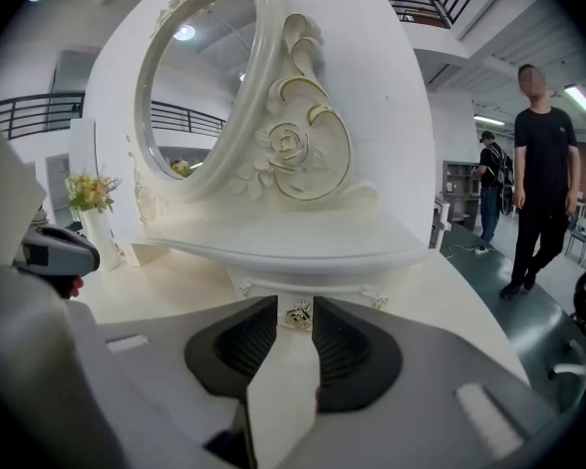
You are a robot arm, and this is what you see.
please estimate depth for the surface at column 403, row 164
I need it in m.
0.208 m.
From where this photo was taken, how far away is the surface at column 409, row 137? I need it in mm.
186 mm.
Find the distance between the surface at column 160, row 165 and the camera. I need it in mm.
352 mm.
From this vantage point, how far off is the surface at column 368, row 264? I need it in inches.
4.2 in.
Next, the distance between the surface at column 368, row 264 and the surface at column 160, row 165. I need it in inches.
22.6 in.
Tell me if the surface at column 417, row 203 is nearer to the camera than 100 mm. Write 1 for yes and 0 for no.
0
